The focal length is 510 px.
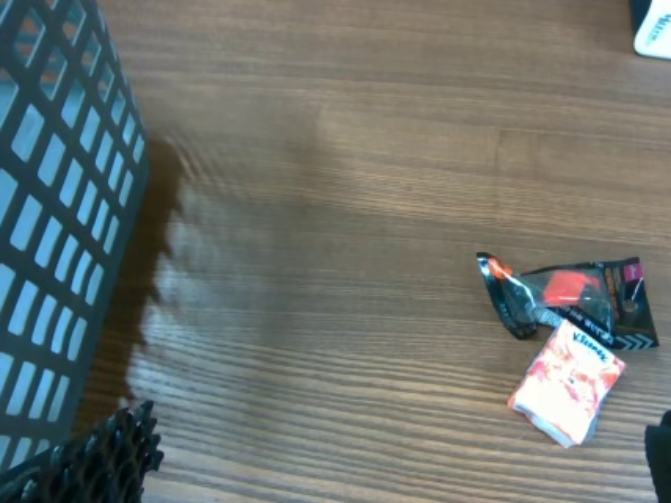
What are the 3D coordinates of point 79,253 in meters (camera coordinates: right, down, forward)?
(-0.152, 0.001, 0.326)

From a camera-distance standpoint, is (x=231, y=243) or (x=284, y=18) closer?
(x=231, y=243)

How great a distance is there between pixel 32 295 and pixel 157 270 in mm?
132

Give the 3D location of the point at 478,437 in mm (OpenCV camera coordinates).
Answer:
(102, 132, 348)

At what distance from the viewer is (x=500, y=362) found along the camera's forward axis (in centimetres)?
36.8

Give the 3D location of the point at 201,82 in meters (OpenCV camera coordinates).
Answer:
(-0.120, -0.154, 0.484)

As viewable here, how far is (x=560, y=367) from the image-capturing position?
0.33 meters

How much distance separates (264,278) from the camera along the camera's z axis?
1.325 ft

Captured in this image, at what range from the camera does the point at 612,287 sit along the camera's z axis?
37.2 cm

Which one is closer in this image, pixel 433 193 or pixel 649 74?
pixel 433 193

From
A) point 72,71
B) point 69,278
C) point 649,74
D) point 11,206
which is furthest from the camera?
point 649,74

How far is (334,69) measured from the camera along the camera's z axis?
0.49 metres

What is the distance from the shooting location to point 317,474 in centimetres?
34.5

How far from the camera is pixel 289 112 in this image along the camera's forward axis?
1.536ft

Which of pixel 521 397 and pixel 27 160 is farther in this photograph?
pixel 521 397

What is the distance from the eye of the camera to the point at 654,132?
447mm

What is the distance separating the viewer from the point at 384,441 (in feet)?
1.15

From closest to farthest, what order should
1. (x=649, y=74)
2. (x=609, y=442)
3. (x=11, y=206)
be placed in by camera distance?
(x=11, y=206)
(x=609, y=442)
(x=649, y=74)

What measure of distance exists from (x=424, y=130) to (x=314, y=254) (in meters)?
0.15

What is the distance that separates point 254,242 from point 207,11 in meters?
0.26

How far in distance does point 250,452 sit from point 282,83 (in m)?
0.32

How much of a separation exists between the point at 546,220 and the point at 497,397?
0.16m

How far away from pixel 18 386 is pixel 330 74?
34.9 cm
